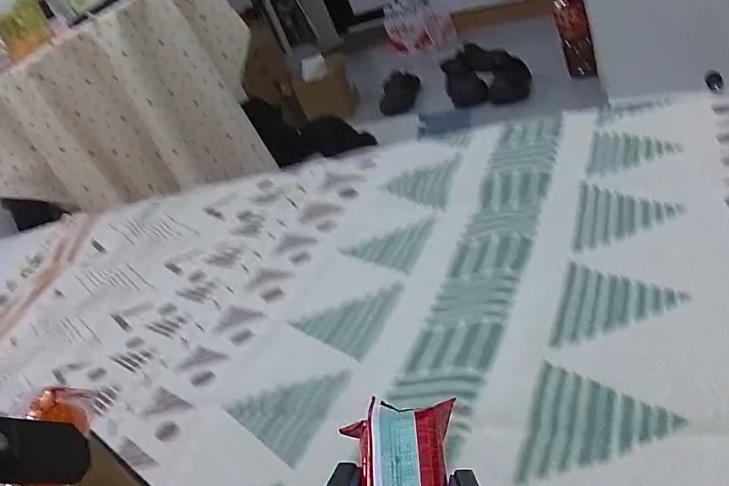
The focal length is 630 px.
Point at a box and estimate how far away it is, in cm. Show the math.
Pixel: (329, 94)
Edge pixels: (297, 100), (349, 81)
Apparent span = √((349 - 297)² + (100 - 81)²) = 55 px
Physical span ≈ 18.7 cm
Distance from the camera = focal length × physical span / apparent span = 630 × 18.7 / 55 = 214.2 cm
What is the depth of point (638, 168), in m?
0.41
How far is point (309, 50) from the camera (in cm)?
295.2
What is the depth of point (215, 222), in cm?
61.6
